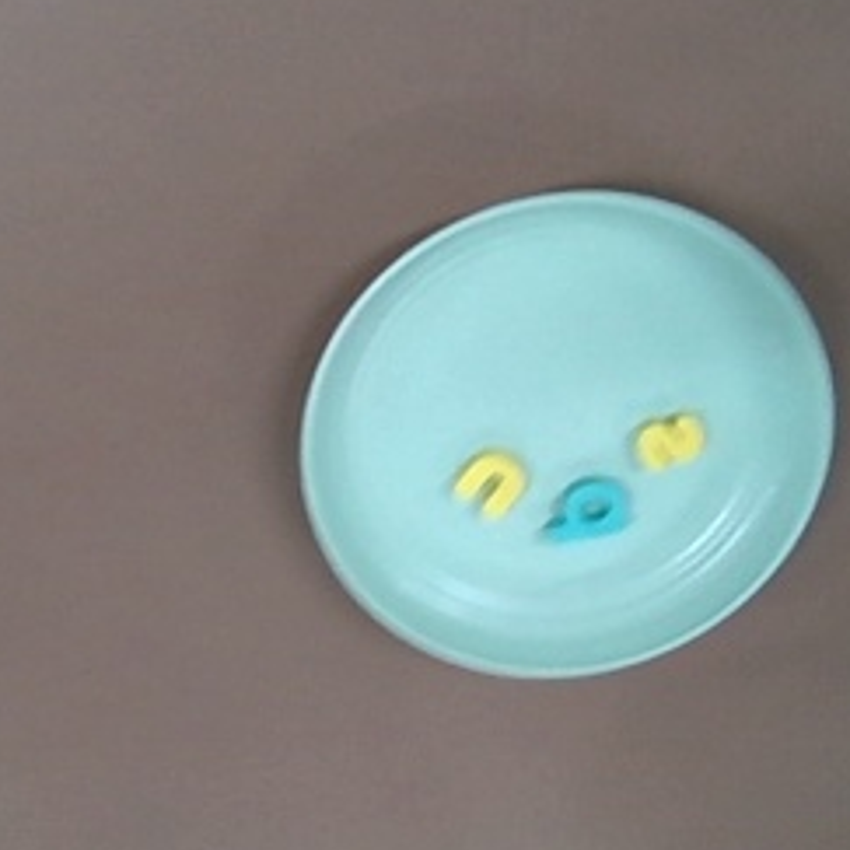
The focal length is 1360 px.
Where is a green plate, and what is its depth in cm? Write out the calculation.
Pixel: (372, 365)
Endpoints: (302, 433), (834, 433)
Apparent size = 834 − 302 = 532 px
Actual size ≈ 20.0 cm
Distance from the camera = focal length × actual size ÷ apparent size = 1360 × 20.0 ÷ 532 = 51.1 cm
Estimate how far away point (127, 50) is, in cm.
48.2
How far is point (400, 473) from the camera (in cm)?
54.3
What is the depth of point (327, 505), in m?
0.54
